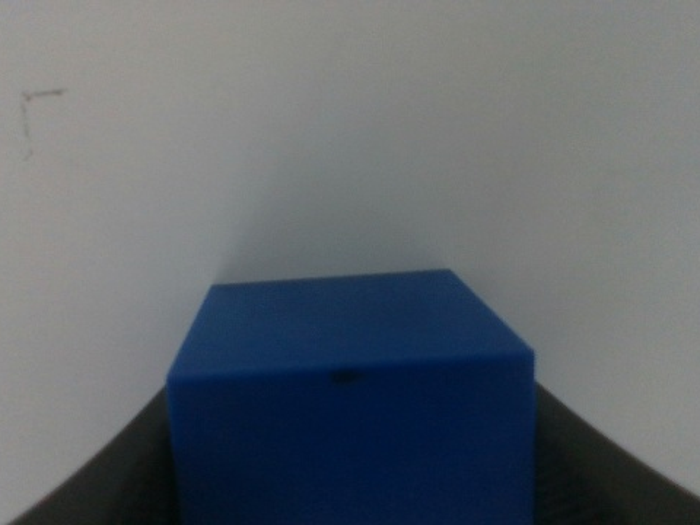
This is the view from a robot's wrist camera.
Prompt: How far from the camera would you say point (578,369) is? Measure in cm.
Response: Around 14.9 cm.

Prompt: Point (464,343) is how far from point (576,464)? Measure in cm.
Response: approx 2.3 cm

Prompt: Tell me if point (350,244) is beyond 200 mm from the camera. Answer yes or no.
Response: No.

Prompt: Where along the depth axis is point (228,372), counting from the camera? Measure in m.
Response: Around 0.093 m.

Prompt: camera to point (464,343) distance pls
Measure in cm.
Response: 10.1 cm, roughly.

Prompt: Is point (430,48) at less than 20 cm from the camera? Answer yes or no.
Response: Yes.

